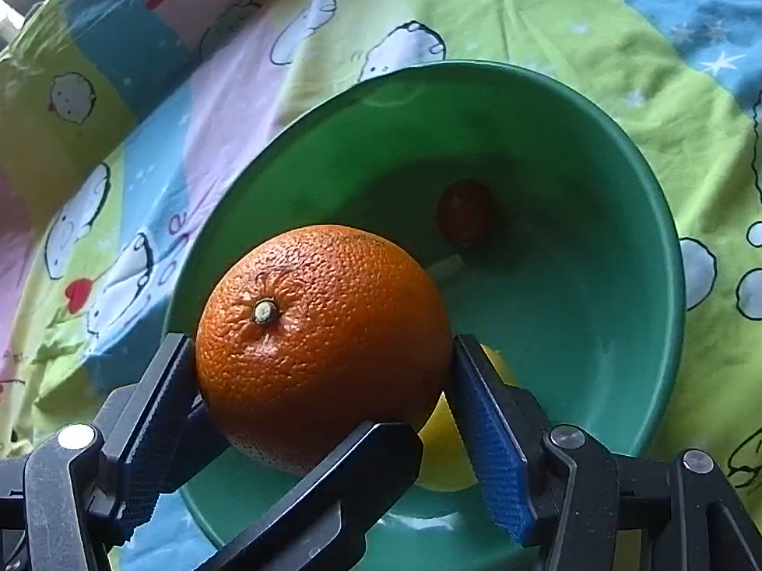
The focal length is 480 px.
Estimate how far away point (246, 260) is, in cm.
11.2
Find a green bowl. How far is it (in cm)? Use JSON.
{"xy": [577, 288], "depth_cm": 17.4}
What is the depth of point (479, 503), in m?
0.157
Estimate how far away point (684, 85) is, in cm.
18.2
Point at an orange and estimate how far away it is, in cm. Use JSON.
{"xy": [325, 333], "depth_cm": 9.1}
